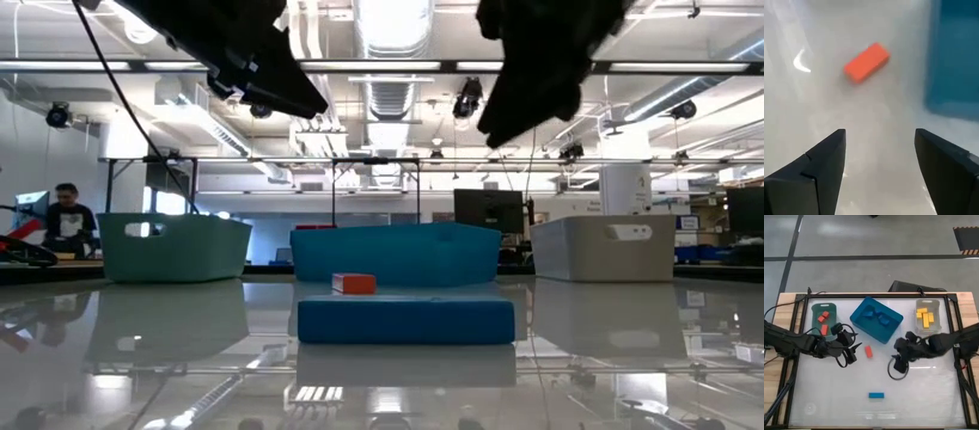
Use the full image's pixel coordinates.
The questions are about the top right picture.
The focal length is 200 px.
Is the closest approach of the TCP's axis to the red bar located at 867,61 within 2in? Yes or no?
yes
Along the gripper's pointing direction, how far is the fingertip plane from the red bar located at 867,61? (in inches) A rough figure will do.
That'd be 7in.
